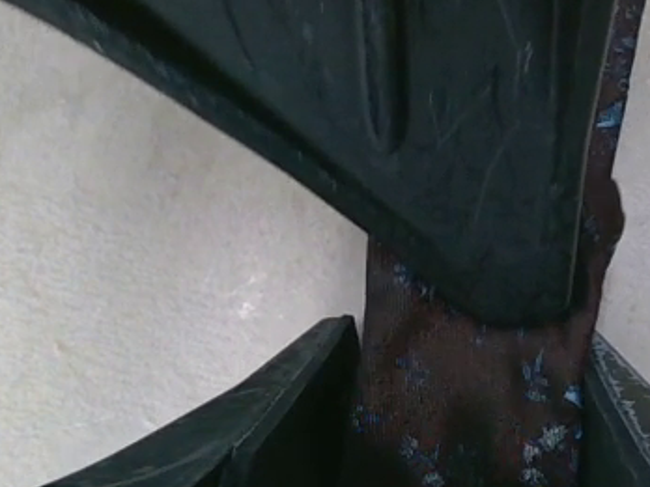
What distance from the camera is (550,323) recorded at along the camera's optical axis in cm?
11.0

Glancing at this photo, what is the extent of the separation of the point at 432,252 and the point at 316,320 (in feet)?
0.207

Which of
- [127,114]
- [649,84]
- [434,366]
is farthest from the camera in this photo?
[127,114]

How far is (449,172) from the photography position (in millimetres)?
96

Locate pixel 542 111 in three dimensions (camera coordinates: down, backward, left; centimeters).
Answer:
(-1.5, -8.9, -2.5)

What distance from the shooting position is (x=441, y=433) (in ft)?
0.382

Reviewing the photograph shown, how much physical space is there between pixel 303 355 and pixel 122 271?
63 millimetres

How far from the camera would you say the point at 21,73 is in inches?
7.45

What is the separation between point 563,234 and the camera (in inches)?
3.95

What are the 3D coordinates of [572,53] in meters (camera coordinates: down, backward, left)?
(-0.021, -0.084, -0.027)

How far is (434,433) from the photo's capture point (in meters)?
0.117

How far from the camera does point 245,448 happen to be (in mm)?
92

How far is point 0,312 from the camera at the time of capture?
0.595ft

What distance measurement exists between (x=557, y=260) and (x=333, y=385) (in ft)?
0.149

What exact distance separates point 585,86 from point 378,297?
47 millimetres

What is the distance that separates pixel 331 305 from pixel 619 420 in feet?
0.257

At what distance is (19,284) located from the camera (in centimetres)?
18.1

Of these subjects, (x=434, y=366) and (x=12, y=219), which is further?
(x=12, y=219)

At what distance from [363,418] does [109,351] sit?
2.80 inches

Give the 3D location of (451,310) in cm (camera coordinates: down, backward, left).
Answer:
(1.0, -11.5, -1.8)

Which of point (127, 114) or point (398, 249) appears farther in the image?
point (127, 114)

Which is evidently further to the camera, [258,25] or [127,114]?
[127,114]

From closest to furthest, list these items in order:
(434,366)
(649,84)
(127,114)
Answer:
(434,366) < (649,84) < (127,114)
